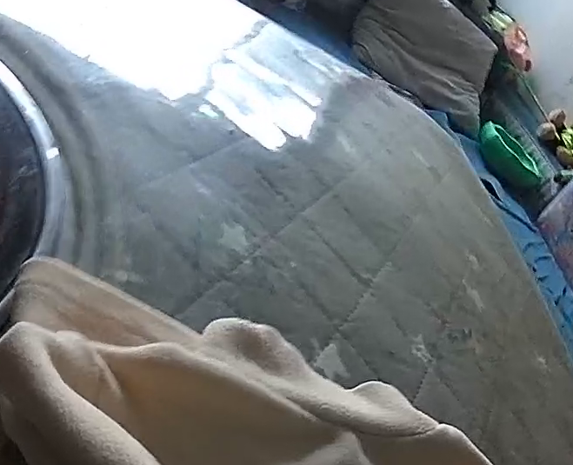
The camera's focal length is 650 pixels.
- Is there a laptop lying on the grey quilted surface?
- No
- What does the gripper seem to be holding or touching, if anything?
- Can't tell; no fingers are clearly visible
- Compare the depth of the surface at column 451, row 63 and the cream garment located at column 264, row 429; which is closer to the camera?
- the cream garment located at column 264, row 429
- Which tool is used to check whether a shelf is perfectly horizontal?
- A spirit level
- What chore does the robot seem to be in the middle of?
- Handling or folding laundry
